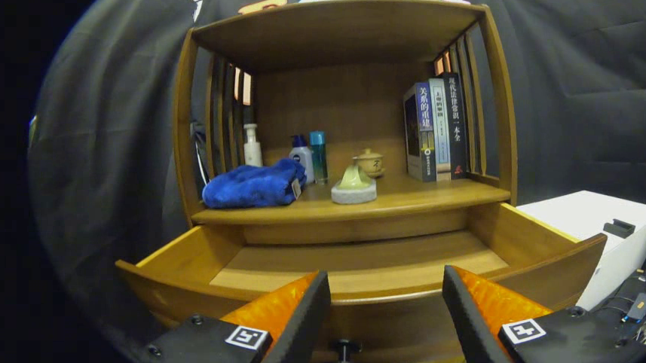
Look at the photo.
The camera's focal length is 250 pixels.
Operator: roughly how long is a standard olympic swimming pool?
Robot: 50 metres
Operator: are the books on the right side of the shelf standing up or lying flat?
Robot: They're standing upright.
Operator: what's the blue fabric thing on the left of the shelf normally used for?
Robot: It looks like a towel, which is normally used for drying things off.
Operator: From where this photo was taken, how far away is the small lidded pot at column 371, row 162? (Unit: cm) Roughly is fine.
Robot: 61 centimetres
Operator: For the log: distance between the folded blue towel at column 252, row 187 and the spot at column 424, row 196? (Unit: cm) Roughly is fine.
Robot: 29 centimetres
Operator: Let me know the depth of the spot at column 424, row 196. (Unit: cm) Roughly is fine.
Robot: 38 centimetres
Operator: Need to know if the folded blue towel at column 252, row 187 is further from the camera than the white bottle at column 252, row 145.
Robot: no
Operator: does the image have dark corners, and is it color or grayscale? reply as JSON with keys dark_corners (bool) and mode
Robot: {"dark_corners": true, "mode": "color"}
